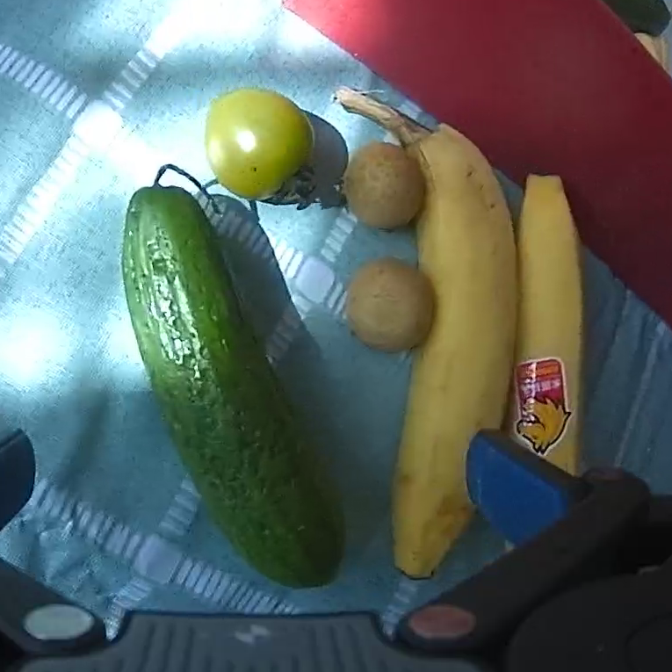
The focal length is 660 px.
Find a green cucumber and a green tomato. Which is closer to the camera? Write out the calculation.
Green cucumber: pixel (224, 377), depth ~ 17.1 cm
Green tomato: pixel (258, 141), depth ~ 19.1 cm
Depths: 17.1 < 19.1
Closer: green cucumber
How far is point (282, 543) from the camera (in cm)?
17.3
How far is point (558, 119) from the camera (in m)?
0.208
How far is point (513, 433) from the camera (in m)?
0.220
